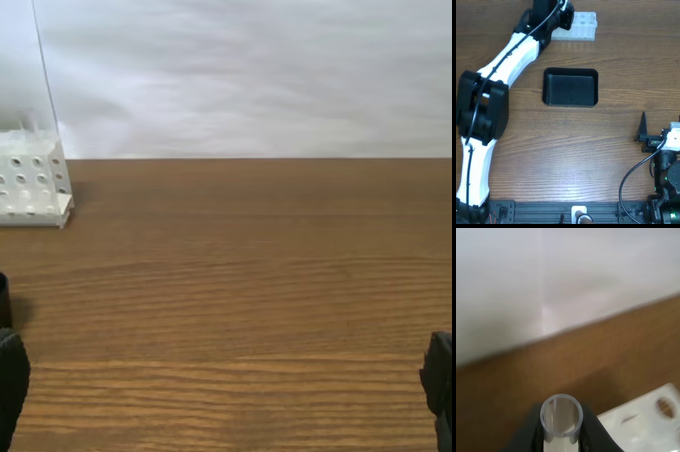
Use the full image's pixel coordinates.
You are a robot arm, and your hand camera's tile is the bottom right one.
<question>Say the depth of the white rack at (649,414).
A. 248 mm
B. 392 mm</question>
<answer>A</answer>
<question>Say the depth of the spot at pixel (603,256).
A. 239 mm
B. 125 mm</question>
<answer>A</answer>
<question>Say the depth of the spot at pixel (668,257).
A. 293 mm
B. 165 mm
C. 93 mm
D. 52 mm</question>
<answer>A</answer>
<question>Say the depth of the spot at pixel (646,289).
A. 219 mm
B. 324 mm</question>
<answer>B</answer>
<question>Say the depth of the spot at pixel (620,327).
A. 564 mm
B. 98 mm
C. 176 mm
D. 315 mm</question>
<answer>D</answer>
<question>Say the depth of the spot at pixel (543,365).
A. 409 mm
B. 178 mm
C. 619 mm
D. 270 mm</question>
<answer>D</answer>
